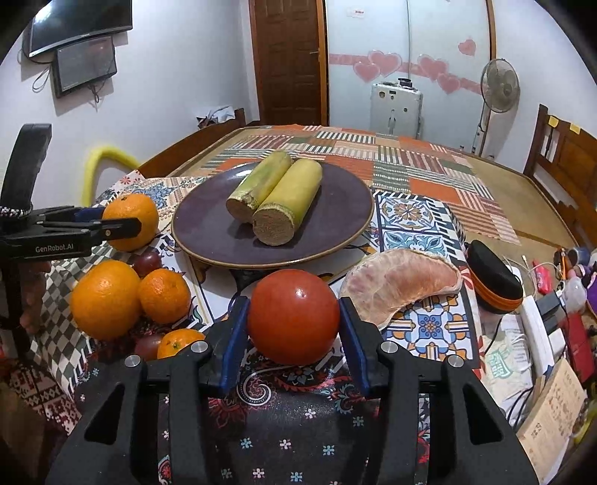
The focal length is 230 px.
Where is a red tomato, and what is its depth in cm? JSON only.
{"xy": [293, 320], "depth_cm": 9.3}
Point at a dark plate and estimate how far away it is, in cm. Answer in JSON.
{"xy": [340, 211], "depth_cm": 20.6}
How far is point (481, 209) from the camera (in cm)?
55.2
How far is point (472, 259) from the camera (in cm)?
30.5
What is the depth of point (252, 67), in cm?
210.6
